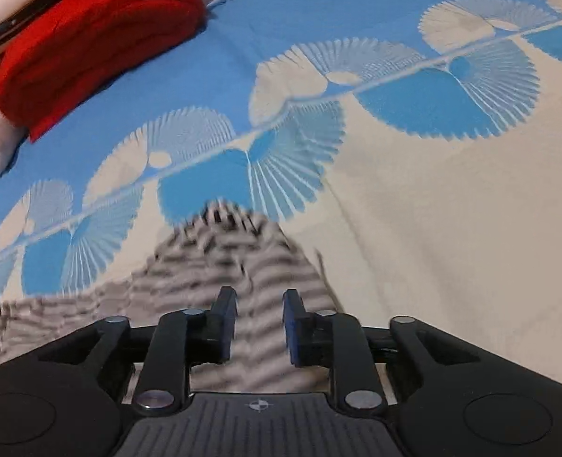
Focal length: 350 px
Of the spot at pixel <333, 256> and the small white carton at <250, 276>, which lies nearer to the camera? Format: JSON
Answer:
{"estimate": null}
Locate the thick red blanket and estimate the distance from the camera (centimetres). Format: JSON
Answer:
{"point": [94, 39], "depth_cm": 64.3}
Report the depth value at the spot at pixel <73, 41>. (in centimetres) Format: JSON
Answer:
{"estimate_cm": 62.4}
